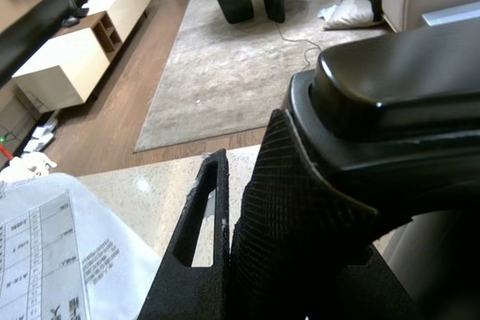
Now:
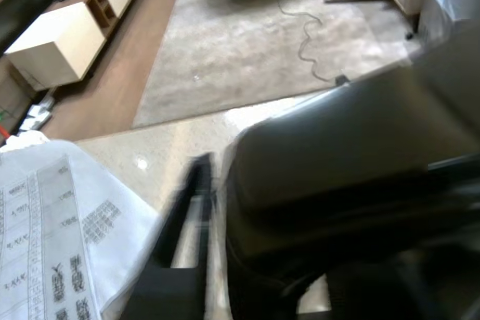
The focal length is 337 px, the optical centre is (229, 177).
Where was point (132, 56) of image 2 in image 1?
[136, 80]
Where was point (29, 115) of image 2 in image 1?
[33, 136]
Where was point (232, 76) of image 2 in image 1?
[233, 101]
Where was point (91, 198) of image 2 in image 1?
[91, 237]
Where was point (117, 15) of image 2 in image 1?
[122, 40]
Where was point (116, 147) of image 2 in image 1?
[117, 184]
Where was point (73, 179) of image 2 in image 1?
[74, 216]
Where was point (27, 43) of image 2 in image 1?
[33, 67]
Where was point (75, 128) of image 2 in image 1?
[78, 150]
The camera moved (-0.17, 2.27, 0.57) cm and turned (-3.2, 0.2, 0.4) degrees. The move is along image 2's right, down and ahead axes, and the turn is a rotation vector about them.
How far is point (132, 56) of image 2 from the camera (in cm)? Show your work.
Same point in image 1: (136, 80)
Lens distortion: small
With the camera's turn undone = (136, 80) rotated by (3.2, -0.2, -0.4) degrees = (132, 60)
Disparity in y = 60 - 56 = 4 px, too small to triangulate
Estimated depth ≈ 252.0 cm
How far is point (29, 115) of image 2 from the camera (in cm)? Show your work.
Same point in image 1: (33, 136)
Lens distortion: small
With the camera's turn undone = (33, 136) rotated by (3.2, -0.2, -0.4) degrees = (29, 118)
Disparity in y = 118 - 115 = 3 px, too small to triangulate
Estimated depth ≈ 221.9 cm
